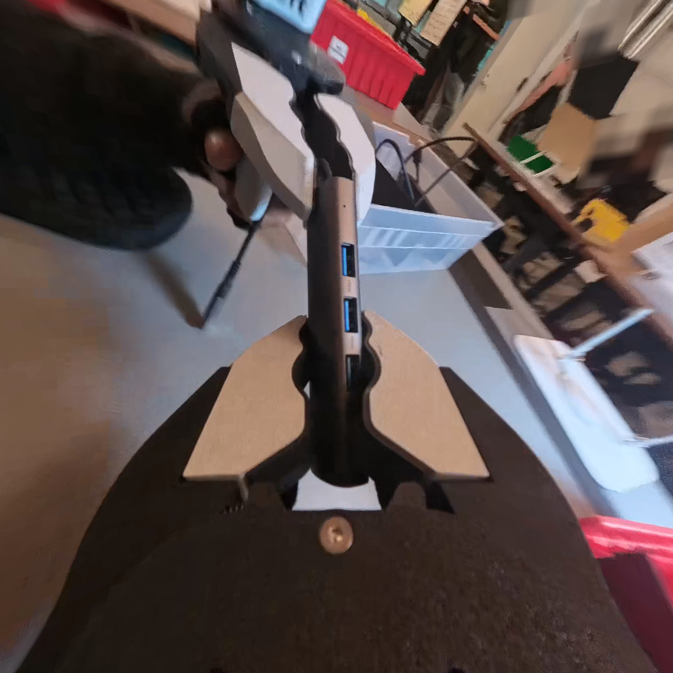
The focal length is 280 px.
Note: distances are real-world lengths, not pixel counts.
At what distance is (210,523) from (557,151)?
237.2cm

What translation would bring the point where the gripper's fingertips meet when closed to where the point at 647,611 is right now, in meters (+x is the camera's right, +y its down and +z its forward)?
(0.195, 0.181, 0.033)

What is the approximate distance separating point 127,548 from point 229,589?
0.074 feet

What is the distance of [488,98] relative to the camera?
4.408 meters

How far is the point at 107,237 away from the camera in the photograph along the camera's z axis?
220 millimetres

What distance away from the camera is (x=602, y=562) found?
0.204 m

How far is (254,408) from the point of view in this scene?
0.260ft

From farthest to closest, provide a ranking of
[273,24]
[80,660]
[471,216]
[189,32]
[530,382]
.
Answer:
[189,32], [471,216], [530,382], [273,24], [80,660]

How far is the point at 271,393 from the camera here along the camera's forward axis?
0.084 metres

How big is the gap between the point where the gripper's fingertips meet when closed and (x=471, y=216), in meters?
0.393

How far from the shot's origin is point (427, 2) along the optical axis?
2.082 m

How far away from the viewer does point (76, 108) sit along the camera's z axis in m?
0.207

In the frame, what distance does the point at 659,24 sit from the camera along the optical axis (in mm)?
3128

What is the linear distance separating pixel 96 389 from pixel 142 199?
169mm

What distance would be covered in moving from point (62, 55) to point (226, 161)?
0.569 feet

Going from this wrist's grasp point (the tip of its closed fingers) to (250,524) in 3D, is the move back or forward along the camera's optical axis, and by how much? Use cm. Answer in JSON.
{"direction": "back", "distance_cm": 9.3}

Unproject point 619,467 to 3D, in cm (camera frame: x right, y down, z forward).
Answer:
(37.5, 17.3, 37.4)

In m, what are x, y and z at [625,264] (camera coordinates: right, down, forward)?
(0.366, -0.091, 0.358)

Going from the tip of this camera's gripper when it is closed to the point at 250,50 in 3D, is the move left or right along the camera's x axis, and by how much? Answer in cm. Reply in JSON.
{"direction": "left", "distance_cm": 4.1}

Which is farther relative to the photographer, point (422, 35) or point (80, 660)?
point (422, 35)

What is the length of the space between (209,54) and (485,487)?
0.182 metres

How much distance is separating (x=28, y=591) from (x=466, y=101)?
6.615 meters

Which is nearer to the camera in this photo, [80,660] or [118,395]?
[80,660]

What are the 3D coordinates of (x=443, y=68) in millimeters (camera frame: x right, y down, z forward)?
(1026, -2579, 2714)

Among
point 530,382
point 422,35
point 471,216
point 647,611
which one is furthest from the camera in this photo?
point 422,35

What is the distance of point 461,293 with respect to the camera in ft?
1.503

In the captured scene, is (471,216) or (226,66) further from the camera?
(471,216)
